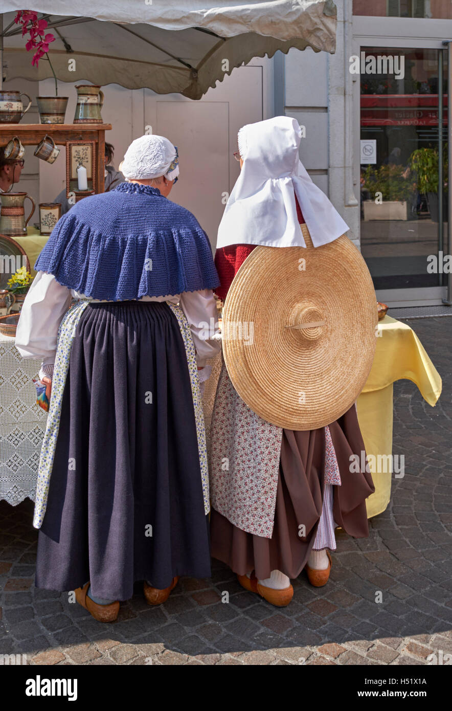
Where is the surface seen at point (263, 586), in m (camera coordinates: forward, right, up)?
(3.10, 0.15, -0.94)

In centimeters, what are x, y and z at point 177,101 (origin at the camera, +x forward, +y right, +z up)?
(710, -45, 238)

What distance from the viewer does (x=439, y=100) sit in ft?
28.0

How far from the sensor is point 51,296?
2.80 meters

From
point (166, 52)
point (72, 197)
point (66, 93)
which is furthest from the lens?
point (66, 93)

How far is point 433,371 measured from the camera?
348cm

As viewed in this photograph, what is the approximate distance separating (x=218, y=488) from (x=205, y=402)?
0.39 m

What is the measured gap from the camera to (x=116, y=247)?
2.72 metres

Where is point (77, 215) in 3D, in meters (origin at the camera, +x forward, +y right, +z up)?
(2.79, -0.54, 0.52)

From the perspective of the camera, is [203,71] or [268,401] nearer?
[268,401]

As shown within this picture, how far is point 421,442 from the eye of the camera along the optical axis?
4918 millimetres

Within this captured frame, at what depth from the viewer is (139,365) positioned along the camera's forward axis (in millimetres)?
2760

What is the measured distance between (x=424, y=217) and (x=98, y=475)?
7060 mm

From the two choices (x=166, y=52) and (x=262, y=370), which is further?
(x=166, y=52)

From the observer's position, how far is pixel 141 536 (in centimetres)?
288

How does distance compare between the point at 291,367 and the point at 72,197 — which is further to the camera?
the point at 72,197

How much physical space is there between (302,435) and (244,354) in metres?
0.43

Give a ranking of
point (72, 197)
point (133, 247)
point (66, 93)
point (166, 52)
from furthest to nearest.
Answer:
point (66, 93) → point (166, 52) → point (72, 197) → point (133, 247)

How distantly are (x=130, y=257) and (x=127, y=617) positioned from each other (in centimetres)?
140

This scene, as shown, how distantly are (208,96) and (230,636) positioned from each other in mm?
5564

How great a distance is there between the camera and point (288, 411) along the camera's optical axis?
292 cm

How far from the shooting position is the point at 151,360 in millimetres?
2768

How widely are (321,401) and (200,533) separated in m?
0.70
